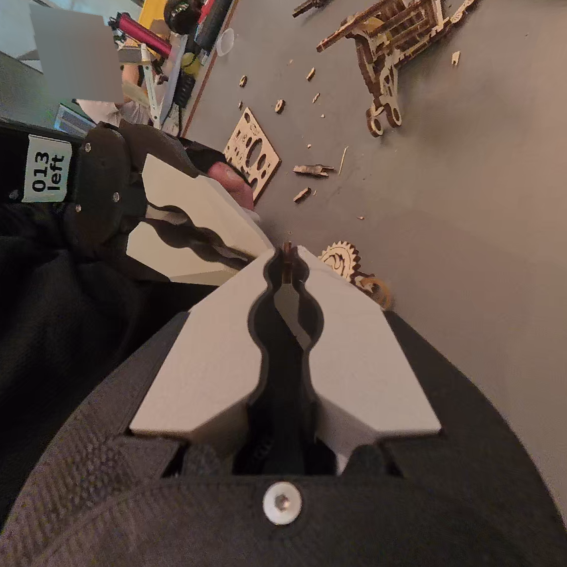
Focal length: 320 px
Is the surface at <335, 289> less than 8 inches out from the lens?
yes
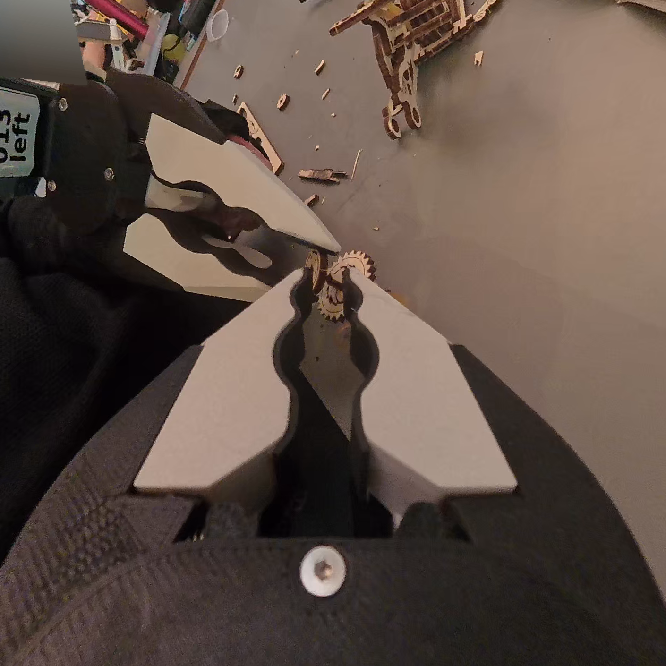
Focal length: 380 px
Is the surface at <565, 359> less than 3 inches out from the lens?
no
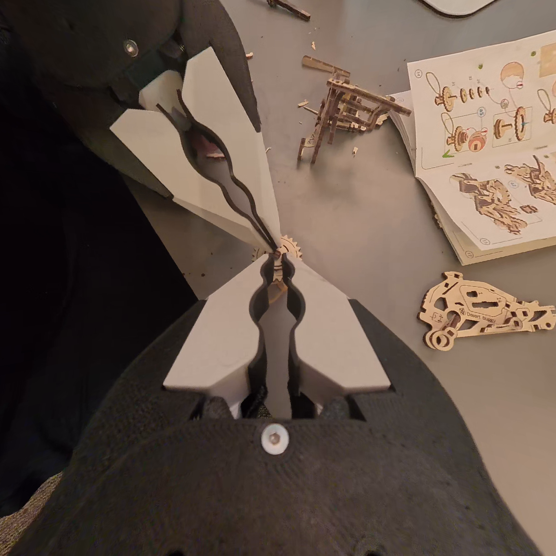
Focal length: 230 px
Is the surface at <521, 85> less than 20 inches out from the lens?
yes
